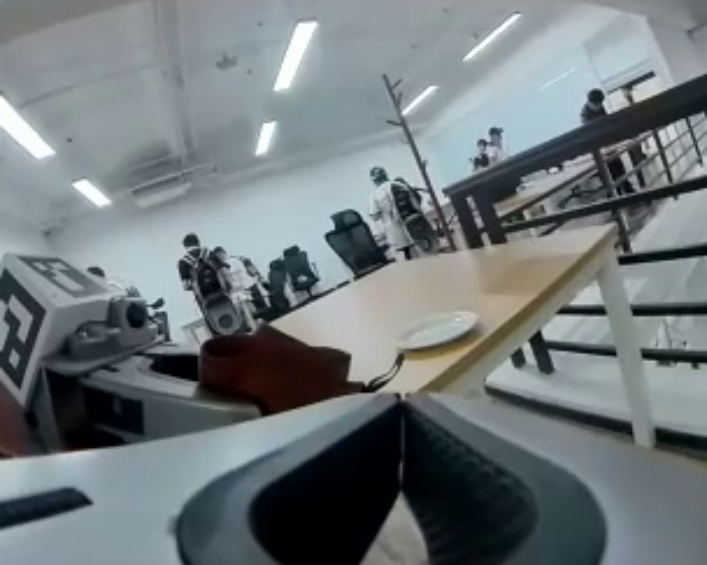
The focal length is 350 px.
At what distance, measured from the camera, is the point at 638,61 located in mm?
3055

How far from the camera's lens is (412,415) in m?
0.102

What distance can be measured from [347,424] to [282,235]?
5.318 m

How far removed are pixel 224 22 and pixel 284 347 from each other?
3.678 m

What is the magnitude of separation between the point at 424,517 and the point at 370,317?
34.09 inches

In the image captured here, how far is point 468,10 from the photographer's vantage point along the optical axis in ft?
11.945

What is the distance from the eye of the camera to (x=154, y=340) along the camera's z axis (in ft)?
0.815

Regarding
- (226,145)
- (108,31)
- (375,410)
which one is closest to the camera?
(375,410)

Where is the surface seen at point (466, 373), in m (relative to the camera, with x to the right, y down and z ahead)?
(0.172, 0.144, 0.527)

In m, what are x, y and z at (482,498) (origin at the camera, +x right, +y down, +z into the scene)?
(0.028, 0.051, 0.073)

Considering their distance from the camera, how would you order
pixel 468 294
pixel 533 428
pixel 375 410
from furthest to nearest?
1. pixel 468 294
2. pixel 375 410
3. pixel 533 428

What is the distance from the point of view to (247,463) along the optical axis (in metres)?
0.072

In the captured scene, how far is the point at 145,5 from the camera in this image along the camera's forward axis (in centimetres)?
208.8

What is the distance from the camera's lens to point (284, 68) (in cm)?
298.2

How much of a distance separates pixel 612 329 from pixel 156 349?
1.033 m

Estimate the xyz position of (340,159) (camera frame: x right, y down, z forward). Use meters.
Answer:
(-0.235, -1.997, 5.482)

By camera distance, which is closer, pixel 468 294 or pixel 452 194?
pixel 468 294

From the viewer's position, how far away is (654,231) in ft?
6.339

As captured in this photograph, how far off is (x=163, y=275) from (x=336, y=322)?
4.573m

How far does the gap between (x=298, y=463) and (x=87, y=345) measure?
0.188 meters

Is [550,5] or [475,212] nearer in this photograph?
[475,212]

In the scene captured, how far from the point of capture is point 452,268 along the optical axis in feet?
3.586
